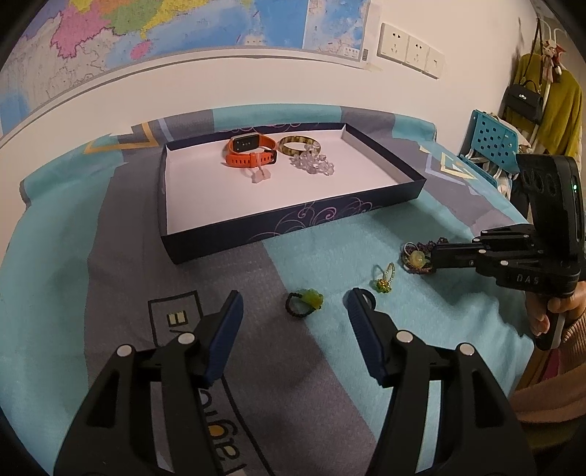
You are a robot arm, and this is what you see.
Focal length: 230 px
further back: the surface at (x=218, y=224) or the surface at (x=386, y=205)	surface at (x=386, y=205)
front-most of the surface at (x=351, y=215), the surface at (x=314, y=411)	surface at (x=314, y=411)
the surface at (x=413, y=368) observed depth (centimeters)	5.2
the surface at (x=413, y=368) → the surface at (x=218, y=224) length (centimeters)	14.5
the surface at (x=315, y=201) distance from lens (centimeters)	18.5
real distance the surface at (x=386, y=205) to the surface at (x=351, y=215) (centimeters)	5.1
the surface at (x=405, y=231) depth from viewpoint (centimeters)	22.0
